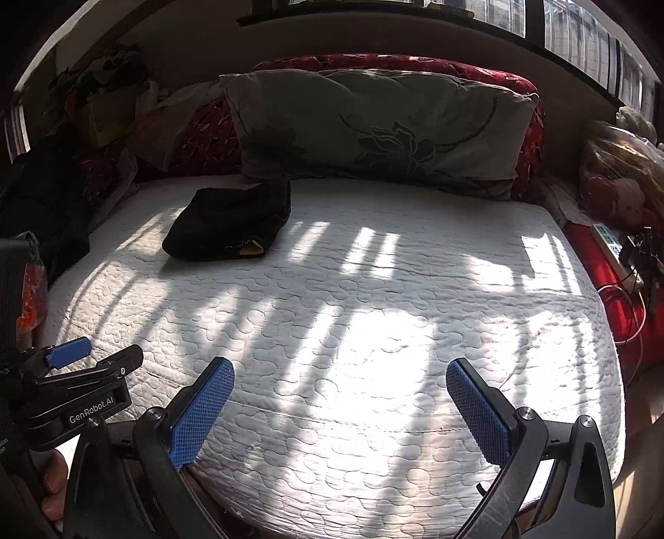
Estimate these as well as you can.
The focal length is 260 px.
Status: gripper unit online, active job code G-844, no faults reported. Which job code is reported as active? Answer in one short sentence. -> The active job code is G-844.
Depth order question: does the surface at column 312, row 307 come after the grey floral pillow seen at column 374, row 133 going away from the camera? Write 1 for yes and 0 for no. -> 0
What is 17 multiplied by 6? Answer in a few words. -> It's 102.
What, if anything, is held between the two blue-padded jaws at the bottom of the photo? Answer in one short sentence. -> The jaws are open and aren't holding anything.
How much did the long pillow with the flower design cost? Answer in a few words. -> Can't tell from the photo.
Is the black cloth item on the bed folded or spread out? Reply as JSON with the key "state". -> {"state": "folded"}
